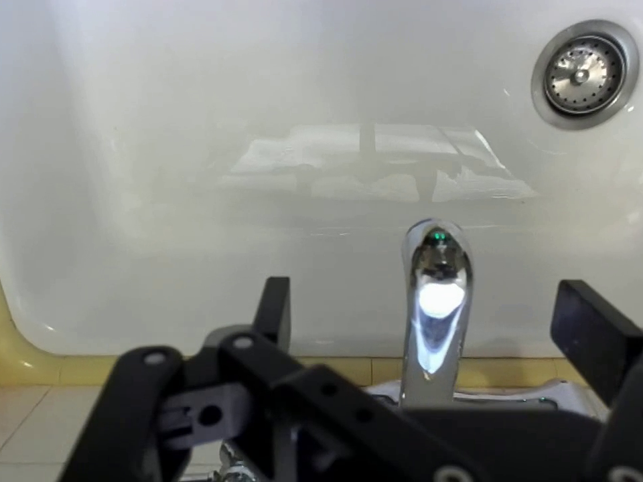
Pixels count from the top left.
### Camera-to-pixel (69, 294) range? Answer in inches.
20

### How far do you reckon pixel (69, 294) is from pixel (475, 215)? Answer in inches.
18

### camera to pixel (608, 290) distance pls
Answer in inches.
21

